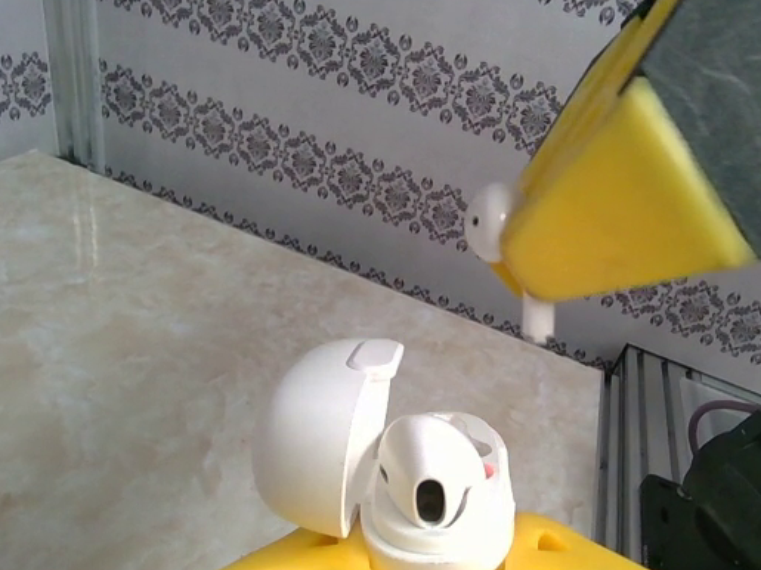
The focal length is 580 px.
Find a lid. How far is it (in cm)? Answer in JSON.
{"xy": [322, 424], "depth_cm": 7.1}
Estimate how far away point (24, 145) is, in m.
0.680
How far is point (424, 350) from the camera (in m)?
0.574
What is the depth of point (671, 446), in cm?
55.6
